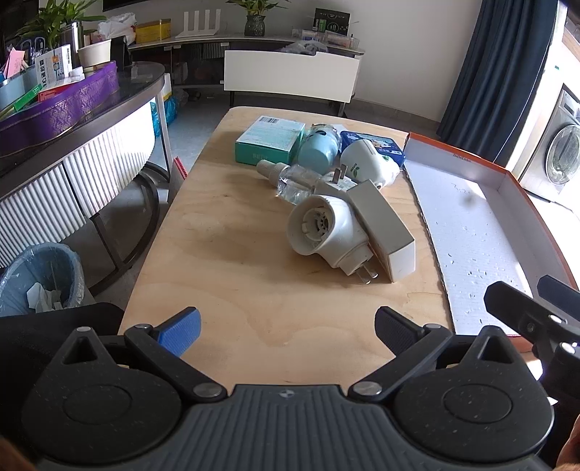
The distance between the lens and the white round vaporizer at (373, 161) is 0.283 metres.
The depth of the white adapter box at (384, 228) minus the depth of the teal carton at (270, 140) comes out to -0.118 metres.
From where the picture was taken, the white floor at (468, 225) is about 0.302 metres away.
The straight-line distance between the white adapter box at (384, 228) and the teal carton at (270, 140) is 0.193 metres.
